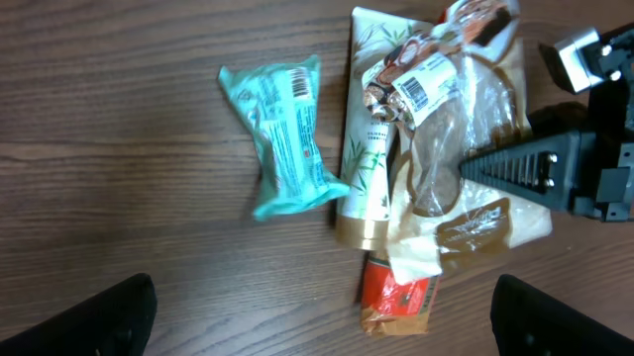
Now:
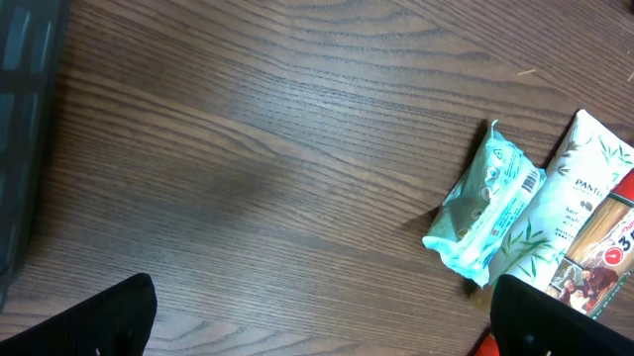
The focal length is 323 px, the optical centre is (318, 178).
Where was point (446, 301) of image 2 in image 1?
[305, 243]
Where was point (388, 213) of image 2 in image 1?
[190, 179]
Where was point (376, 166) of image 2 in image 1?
[151, 137]
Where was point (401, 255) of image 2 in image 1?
[228, 215]
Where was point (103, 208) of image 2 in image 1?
out of view
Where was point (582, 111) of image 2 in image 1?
[357, 8]
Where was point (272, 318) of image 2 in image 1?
hidden
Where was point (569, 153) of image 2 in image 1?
[357, 55]
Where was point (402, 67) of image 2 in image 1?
[128, 29]
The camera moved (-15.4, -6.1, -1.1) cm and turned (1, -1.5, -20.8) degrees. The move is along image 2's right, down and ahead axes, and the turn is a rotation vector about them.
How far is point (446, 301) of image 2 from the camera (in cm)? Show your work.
Match in image 1: (305, 243)
Lens distortion: small
With the camera's turn undone = (305, 243) rotated by (-1, 1.5, 20.8) degrees = (290, 241)
Disparity in x = 290 - 446 = -156 px
Pixels from centre = 290 - 318 = -28 px
Depth = (focal length × move right - pixels from centre × move ahead) / disparity = (323 × (-15.4) - (-28) × (-1.1)) / (-156) = (-4974.2 - 30.8) / (-156) = -5005 / (-156) = 32.1 cm
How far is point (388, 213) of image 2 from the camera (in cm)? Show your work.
Match in image 1: (190, 179)
Lens distortion: small
With the camera's turn undone = (190, 179) rotated by (-1, 1.5, 20.8) degrees = (206, 141)
Disparity in x = 206 - 388 = -182 px
Pixels from centre = 206 - 318 = -112 px
Depth = (focal length × move right - pixels from centre × move ahead) / disparity = (323 × (-15.4) - (-112) × (-1.1)) / (-182) = (-4974.2 - 123.2) / (-182) = -5097.4 / (-182) = 28.0 cm
